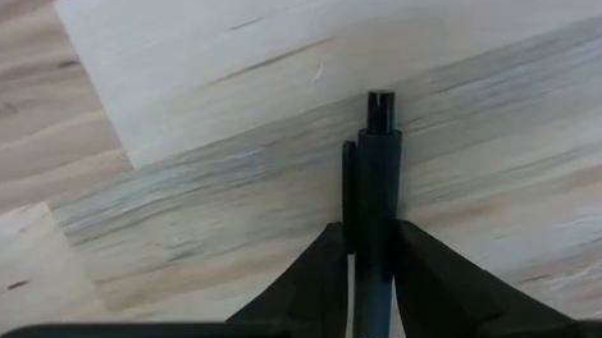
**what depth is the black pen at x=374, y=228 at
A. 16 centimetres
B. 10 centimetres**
B. 10 centimetres

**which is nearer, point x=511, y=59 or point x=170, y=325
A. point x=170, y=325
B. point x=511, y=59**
A. point x=170, y=325

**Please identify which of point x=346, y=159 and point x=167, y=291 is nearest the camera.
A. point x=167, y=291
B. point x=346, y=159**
B. point x=346, y=159

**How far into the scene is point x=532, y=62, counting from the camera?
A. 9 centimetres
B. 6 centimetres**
A. 9 centimetres

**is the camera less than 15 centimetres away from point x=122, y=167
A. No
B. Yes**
B. Yes

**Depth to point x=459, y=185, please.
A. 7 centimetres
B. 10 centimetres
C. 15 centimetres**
B. 10 centimetres

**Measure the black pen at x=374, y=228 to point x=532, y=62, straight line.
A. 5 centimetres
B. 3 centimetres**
A. 5 centimetres

